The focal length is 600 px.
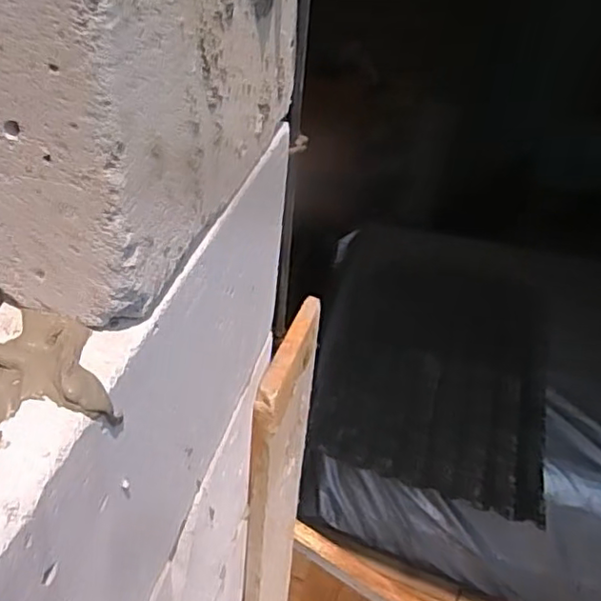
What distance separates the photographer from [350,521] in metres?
2.123

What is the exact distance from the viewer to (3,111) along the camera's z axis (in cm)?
19.2

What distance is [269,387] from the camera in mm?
556

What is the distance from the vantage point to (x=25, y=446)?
0.202 meters

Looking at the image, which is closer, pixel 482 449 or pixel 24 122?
pixel 24 122

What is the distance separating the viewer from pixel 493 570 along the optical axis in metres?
2.049

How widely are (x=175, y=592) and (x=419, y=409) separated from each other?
5.621 ft

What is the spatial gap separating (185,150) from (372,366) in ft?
6.549

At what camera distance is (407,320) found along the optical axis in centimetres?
240.7

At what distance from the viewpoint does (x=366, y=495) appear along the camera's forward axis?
2048 mm

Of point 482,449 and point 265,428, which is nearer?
point 265,428

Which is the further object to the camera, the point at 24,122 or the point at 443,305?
the point at 443,305

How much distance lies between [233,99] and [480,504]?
1682 millimetres

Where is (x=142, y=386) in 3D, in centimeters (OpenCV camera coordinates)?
(-7.2, 3.9, 26.5)

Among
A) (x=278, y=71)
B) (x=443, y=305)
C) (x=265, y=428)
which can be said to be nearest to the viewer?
(x=278, y=71)

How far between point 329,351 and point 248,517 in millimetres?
1580

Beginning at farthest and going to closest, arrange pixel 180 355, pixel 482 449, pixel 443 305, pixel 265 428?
pixel 443 305, pixel 482 449, pixel 265 428, pixel 180 355

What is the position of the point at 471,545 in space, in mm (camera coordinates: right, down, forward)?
(459, 707, 1998)

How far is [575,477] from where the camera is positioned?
197.4 centimetres

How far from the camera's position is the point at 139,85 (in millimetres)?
200

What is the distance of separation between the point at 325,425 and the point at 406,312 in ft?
2.170

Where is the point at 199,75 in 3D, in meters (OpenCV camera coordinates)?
(-0.044, -0.098, 0.252)

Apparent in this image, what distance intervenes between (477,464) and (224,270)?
168.7 centimetres
